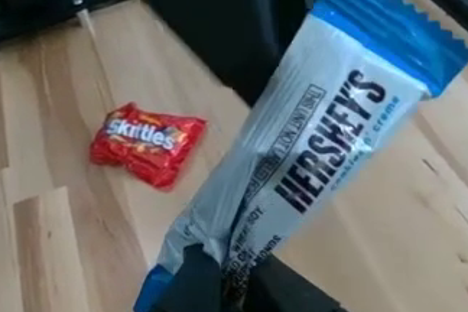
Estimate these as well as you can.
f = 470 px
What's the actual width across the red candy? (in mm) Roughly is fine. 51
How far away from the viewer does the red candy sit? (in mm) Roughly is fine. 365
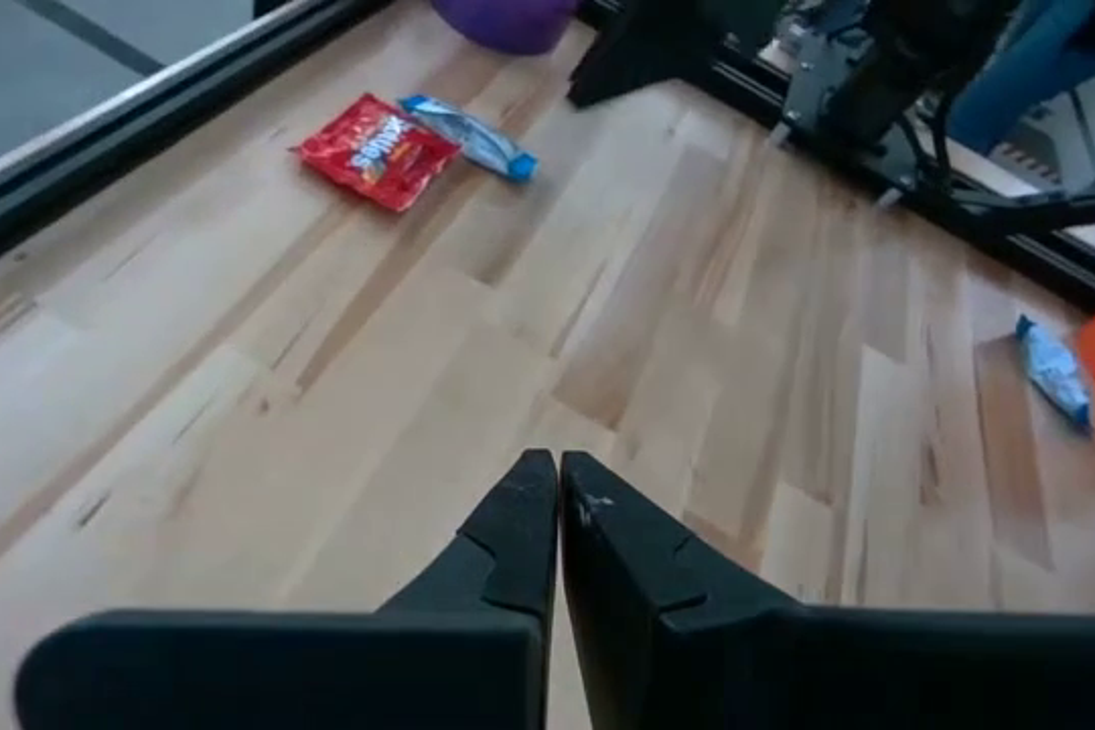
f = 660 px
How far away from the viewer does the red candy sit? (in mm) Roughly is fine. 374
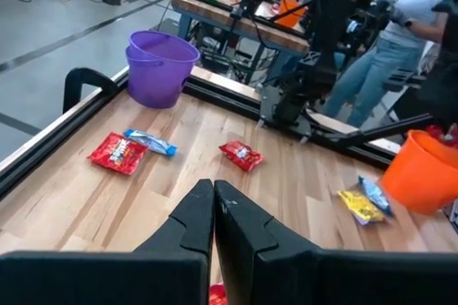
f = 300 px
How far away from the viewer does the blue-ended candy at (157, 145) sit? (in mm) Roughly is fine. 501
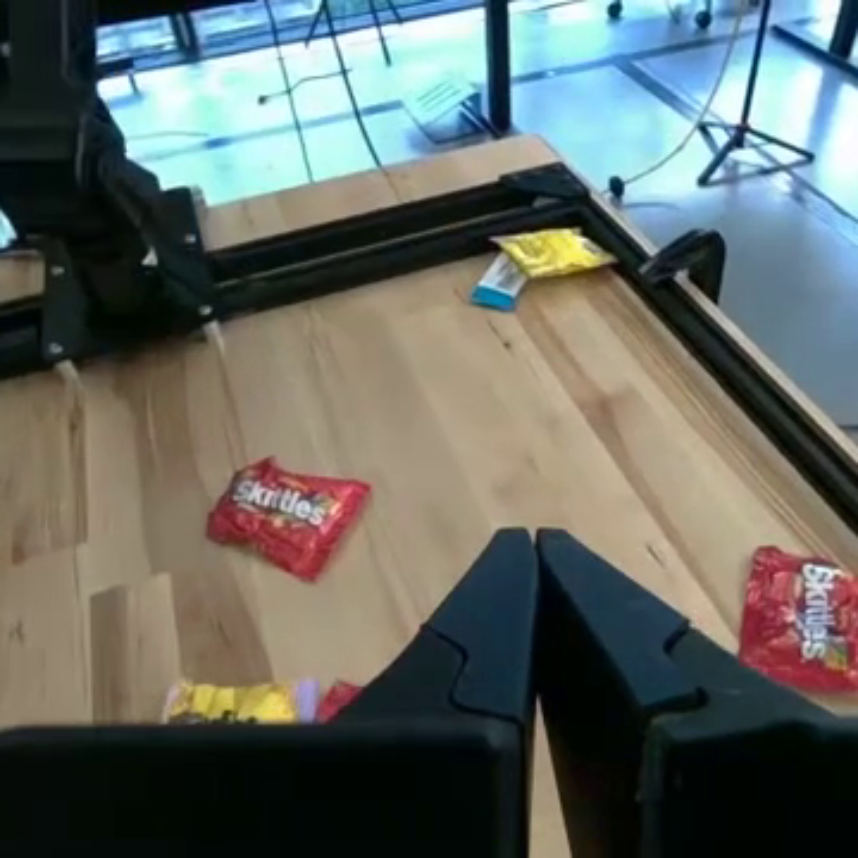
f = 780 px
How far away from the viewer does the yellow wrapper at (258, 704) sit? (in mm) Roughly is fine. 365
